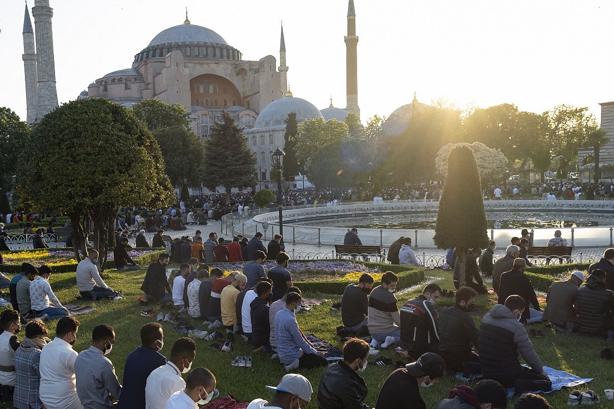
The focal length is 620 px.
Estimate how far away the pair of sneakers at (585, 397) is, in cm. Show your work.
Edge pixels: (568, 397), (599, 397)
True size: about 33.6 cm
Apparent size = 599 - 568 = 31 px
Depth = focal length * true size / apparent size = 620 * 33.6 / 31 = 672.0 cm
